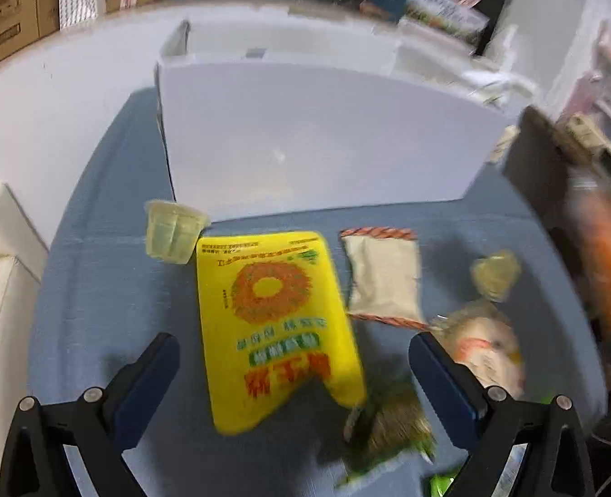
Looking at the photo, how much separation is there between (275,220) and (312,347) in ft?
0.35

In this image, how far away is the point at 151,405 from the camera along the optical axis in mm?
73

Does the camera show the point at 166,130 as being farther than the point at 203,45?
No

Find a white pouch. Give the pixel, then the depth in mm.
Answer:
(386, 278), 174 mm

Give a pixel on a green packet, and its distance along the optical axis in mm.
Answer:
(386, 434), 97 mm

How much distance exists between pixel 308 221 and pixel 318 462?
164 mm

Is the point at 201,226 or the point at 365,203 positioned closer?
the point at 201,226

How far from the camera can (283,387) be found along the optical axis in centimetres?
11.8

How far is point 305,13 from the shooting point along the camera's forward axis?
0.30 metres

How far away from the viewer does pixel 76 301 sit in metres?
0.14

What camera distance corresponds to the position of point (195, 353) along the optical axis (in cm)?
13.9

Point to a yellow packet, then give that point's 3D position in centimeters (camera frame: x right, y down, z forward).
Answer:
(275, 325), at (-1.6, 4.0, 14.0)

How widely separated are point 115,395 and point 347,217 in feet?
0.65

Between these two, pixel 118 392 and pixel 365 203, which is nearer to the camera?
pixel 118 392

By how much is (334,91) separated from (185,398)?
18.4 centimetres

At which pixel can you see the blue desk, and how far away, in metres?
(121, 303), 0.144 metres

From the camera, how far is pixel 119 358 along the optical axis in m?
0.12

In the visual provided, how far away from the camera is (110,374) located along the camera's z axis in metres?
0.12

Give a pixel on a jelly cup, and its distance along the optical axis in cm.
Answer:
(173,232), 15.5 cm

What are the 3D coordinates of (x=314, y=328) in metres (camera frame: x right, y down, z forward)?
(0.004, 0.041, 0.137)

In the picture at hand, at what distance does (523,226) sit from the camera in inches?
11.32

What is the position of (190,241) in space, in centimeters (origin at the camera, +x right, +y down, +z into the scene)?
(-7.3, -0.5, 16.6)
